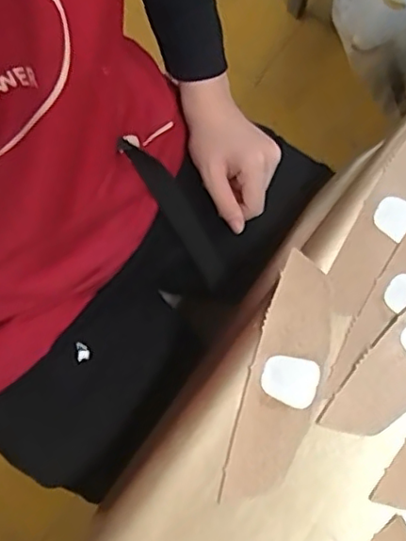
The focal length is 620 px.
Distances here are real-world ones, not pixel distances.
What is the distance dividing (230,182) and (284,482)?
261 mm

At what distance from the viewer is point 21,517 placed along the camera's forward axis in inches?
44.18

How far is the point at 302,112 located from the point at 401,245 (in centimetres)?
97.2

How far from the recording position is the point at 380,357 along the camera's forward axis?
42.4cm

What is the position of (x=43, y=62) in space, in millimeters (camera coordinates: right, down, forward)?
(-76, -100, 313)

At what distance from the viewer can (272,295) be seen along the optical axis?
44.6 centimetres

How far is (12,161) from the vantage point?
358 mm

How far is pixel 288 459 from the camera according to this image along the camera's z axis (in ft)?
1.36

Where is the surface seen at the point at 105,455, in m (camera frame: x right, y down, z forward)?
(-0.089, 0.170, 0.573)

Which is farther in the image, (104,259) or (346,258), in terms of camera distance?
(104,259)

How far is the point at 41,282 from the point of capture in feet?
1.57

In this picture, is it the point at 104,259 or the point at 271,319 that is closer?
the point at 271,319

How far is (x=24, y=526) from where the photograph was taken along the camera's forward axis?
1114mm

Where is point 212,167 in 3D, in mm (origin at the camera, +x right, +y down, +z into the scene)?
(9, -88, 538)

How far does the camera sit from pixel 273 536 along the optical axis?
0.40 meters

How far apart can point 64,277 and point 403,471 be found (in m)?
0.29

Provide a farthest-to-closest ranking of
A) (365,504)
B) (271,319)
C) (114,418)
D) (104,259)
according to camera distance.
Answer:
1. (114,418)
2. (104,259)
3. (271,319)
4. (365,504)

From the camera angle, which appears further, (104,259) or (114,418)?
(114,418)

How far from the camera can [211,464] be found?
41.8 cm

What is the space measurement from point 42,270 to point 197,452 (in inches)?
6.94

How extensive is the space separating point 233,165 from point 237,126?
0.04 metres

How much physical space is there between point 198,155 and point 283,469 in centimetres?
27.6

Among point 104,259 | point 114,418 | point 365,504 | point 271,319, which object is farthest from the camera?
point 114,418
